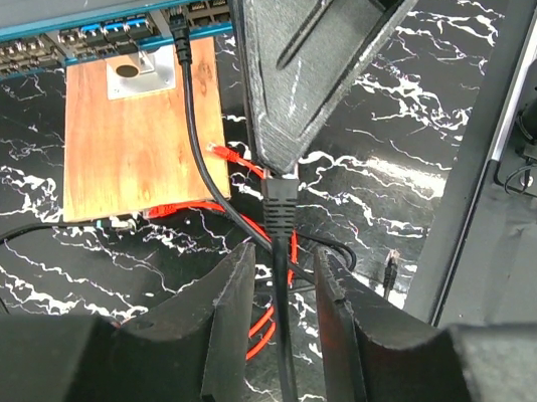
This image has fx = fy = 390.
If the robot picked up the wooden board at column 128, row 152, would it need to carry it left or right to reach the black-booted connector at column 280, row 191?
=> right
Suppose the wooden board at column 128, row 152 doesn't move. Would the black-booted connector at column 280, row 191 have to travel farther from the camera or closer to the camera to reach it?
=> farther
